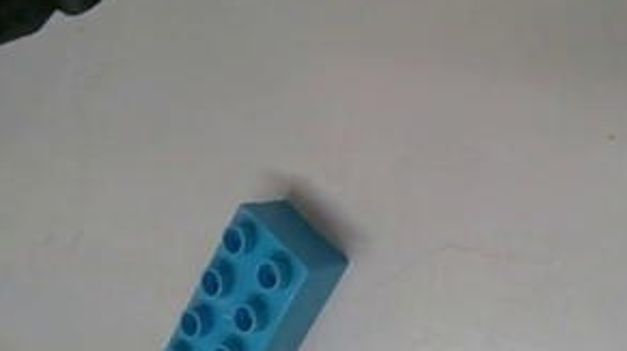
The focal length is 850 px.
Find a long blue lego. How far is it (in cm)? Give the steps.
Pixel: (272, 274)
Edges: (201, 285), (300, 342)
Apparent size = sqrt((300 - 201)^2 + (342 - 285)^2) = 114 px
Actual size: about 3.4 cm
Depth = focal length * actual size / apparent size = 850 * 3.4 / 114 = 25.4 cm
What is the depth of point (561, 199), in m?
0.214
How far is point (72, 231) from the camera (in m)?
0.321
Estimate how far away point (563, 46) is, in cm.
21.3
